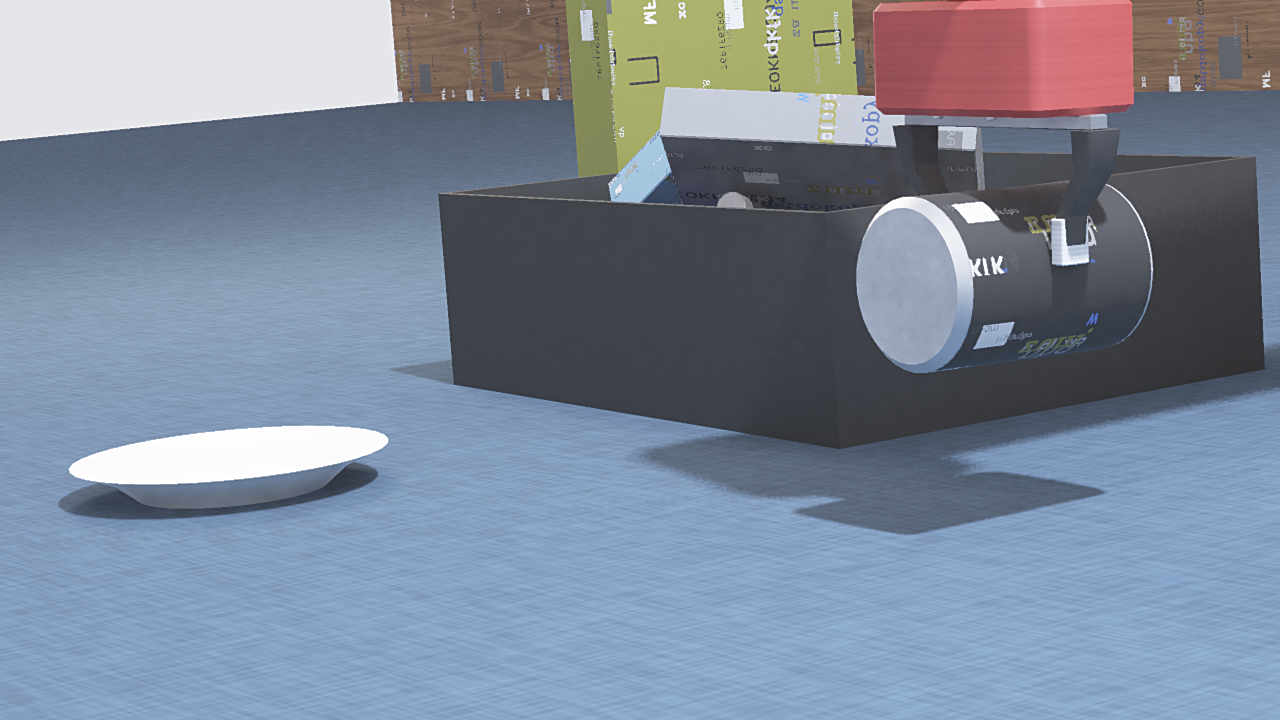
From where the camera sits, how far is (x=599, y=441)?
1.495 meters

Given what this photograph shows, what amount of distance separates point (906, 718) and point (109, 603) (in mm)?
408

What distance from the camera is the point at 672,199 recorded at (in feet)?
5.709

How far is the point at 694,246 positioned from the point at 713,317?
0.040m

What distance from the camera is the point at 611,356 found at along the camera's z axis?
5.216 ft

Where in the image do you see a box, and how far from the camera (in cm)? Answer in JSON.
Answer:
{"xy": [799, 150], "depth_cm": 158.2}

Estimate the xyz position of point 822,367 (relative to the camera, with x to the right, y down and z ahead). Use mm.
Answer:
(93, 4, 1421)

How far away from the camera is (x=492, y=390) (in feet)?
5.614

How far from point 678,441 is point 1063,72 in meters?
0.405

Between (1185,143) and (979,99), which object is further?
(1185,143)

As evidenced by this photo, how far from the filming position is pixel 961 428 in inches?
57.21

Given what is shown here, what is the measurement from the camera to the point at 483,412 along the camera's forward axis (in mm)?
1628

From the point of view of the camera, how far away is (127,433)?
5.402 feet

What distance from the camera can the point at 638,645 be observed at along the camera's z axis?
3.382ft

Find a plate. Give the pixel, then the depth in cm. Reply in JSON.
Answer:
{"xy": [229, 463], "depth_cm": 147.4}

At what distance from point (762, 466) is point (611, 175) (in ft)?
1.491

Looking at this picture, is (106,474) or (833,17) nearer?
(106,474)

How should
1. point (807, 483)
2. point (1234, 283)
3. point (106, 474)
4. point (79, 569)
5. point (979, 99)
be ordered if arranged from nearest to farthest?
1. point (979, 99)
2. point (79, 569)
3. point (807, 483)
4. point (106, 474)
5. point (1234, 283)

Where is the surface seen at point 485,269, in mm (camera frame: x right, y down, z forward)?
(-94, -55, 1698)
